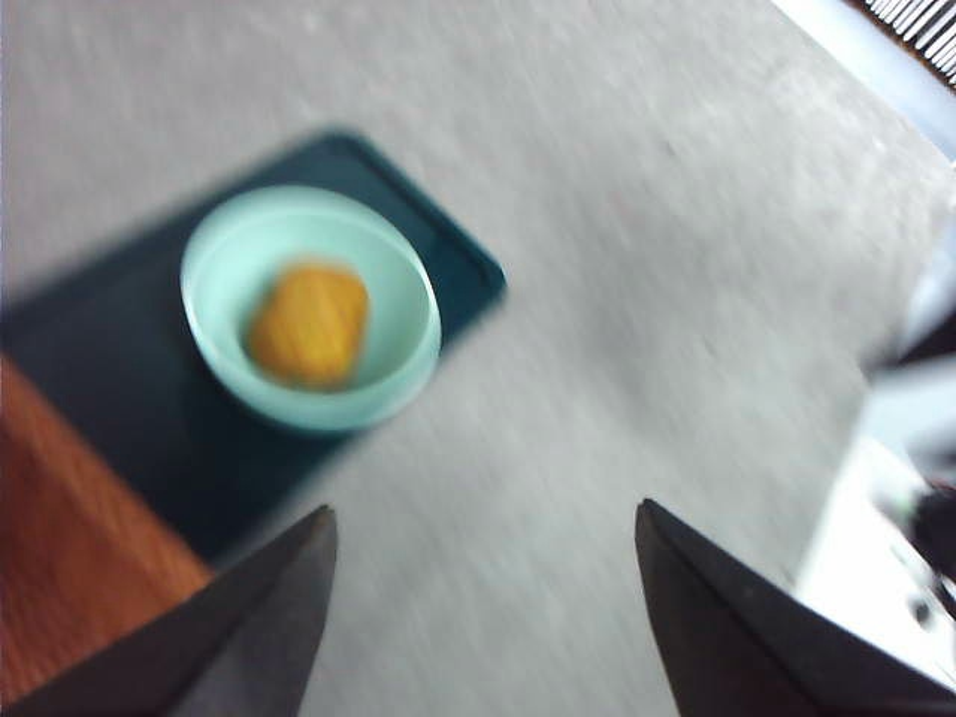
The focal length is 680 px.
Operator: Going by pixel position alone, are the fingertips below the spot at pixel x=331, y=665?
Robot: No
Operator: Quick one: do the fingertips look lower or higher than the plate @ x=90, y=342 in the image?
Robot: Lower
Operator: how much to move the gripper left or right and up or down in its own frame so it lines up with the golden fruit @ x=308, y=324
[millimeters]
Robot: 93 millimeters to the left / 34 millimeters down
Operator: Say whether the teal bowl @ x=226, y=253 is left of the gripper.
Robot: Yes
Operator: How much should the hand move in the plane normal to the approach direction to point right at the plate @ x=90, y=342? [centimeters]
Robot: 19.9 centimeters to the left / 4.0 centimeters down
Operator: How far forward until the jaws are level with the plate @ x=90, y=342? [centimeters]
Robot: 21.6 centimeters
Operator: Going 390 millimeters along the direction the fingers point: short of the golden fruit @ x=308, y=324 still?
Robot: No
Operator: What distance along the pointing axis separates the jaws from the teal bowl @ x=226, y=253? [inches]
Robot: 9.7 inches
